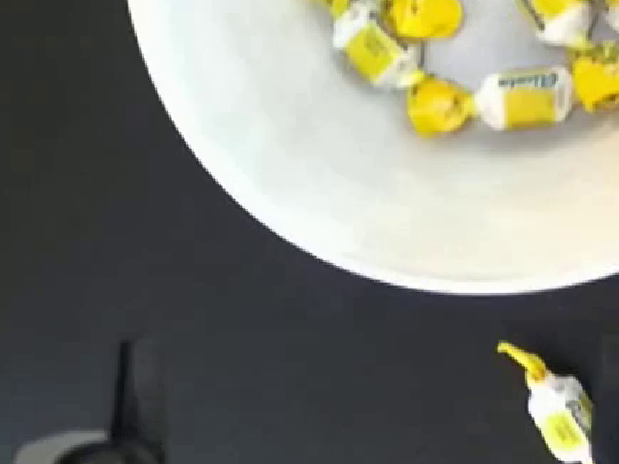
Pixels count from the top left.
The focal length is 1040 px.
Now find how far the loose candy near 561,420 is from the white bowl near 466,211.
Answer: Approx. 2.9 inches.
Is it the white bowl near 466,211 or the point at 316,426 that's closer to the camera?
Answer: The white bowl near 466,211.
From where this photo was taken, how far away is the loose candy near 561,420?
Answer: Approx. 11.8 inches.
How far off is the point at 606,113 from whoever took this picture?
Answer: Approx. 11.0 inches.
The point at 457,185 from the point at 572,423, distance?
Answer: Approx. 3.0 inches.
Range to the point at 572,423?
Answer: Approx. 11.8 inches.
